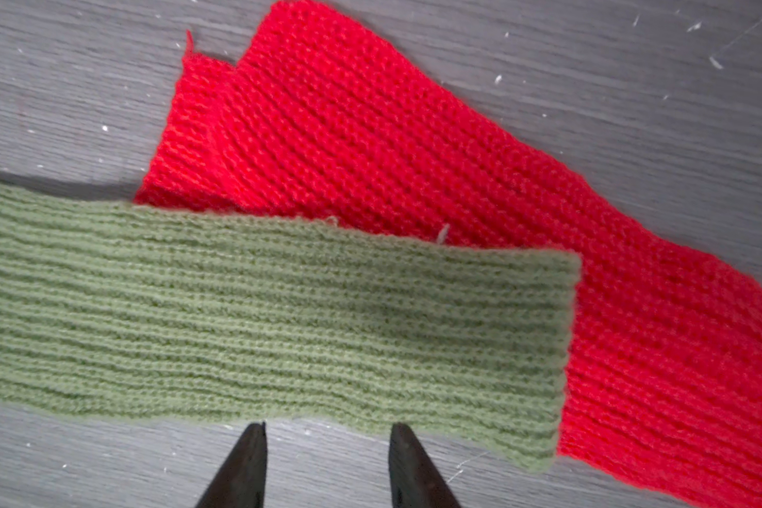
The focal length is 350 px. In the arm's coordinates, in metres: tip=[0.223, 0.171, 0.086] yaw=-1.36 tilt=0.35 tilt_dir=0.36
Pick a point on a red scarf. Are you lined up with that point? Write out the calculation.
Red scarf: at (393, 145)
Spot straight below the gripper: (350, 350)
Offset right in the image ≈ 0.017 m
Offset up in the image ≈ 0.081 m
Image right, in the arm's axes = (cos(yaw), sin(yaw)) = (cos(-1.36), sin(-1.36)) = (0.209, -0.978)
Image up, in the arm's axes = (-sin(yaw), cos(yaw)) = (0.978, 0.209)
Move = offset right × image right + offset up × image up = 0.017 × (0.209, -0.978) + 0.081 × (0.978, 0.209) = (0.083, 0.000) m
New position = tip + move = (0.223, 0.171) + (0.083, 0.000) = (0.306, 0.171) m
Distance to move = √(0.083² + 0.000²) = 0.083 m
Lined up (within 0.02 m)? 0.083 ≥ 0.02, so no
